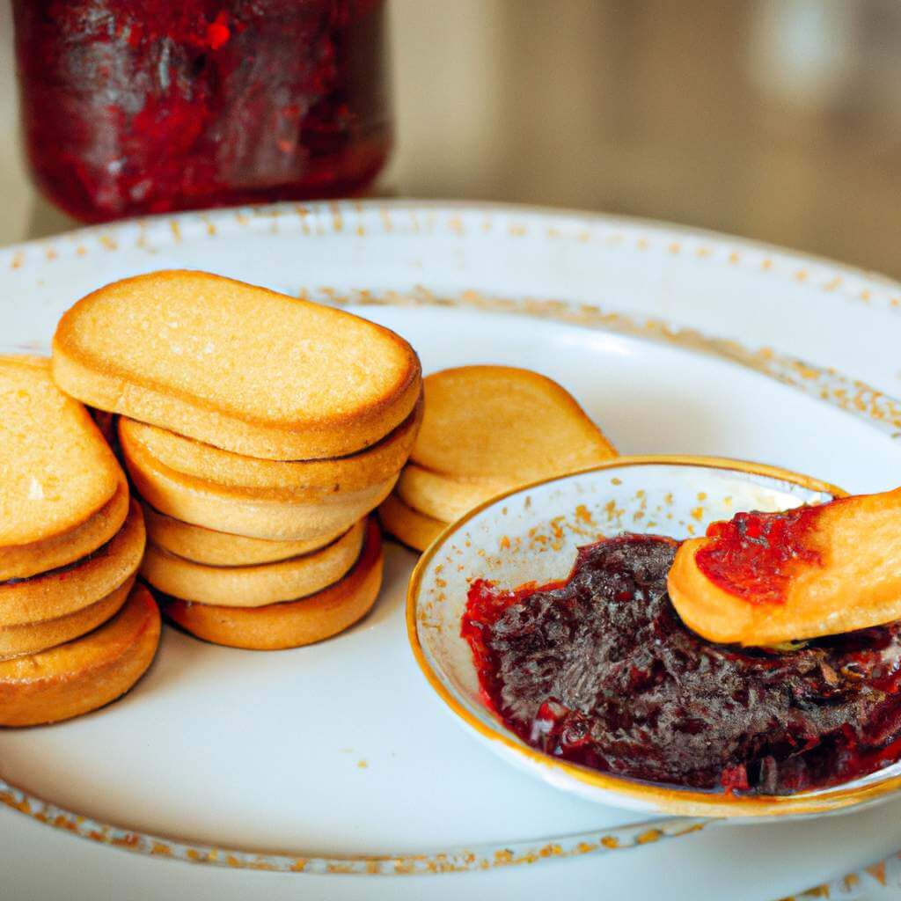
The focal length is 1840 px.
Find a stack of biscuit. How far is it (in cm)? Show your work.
Position in the image: (248, 447)
Edges: (156, 274), (345, 628)
Apparent size = sqrt((345 - 156)^2 + (628 - 274)^2) = 401 px
True size ≈ 7.0 cm
Distance from the camera = focal length * true size / apparent size = 1840 * 7.0 / 401 = 32.1 cm
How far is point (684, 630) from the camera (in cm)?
29.5
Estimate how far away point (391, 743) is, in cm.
31.4
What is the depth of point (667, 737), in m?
0.284
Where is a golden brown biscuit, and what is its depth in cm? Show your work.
Position in the image: (223, 395)
Edges: (56, 333), (418, 395)
Apparent size = sqrt((418 - 56)^2 + (395 - 333)^2) = 367 px
True size ≈ 6.5 cm
Distance from the camera = focal length * true size / apparent size = 1840 * 6.5 / 367 = 32.6 cm
